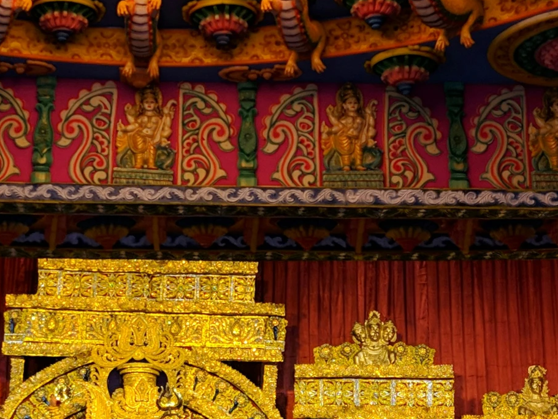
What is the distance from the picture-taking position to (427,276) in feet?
37.1

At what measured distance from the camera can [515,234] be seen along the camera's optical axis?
36.2 feet

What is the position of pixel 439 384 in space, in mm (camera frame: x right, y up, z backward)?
(1215, -1326, -10938)

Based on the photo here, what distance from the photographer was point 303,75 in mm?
11061

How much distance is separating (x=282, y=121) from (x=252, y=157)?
42cm

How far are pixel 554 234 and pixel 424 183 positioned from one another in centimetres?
109

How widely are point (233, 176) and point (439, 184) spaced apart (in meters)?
1.56

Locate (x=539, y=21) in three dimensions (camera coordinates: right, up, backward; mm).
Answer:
(1790, 1302, -9940)

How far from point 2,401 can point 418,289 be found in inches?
133

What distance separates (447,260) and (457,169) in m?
0.87

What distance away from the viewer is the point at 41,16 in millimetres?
10303

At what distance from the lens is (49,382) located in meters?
10.7

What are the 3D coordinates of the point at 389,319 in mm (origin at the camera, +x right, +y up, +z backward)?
(860, -858, -11226)

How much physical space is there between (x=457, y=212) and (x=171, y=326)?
234cm

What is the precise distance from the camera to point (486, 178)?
10854 millimetres

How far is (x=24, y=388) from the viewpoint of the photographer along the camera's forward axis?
10671 millimetres

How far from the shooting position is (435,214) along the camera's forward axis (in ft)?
35.4

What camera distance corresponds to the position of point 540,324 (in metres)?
11.2
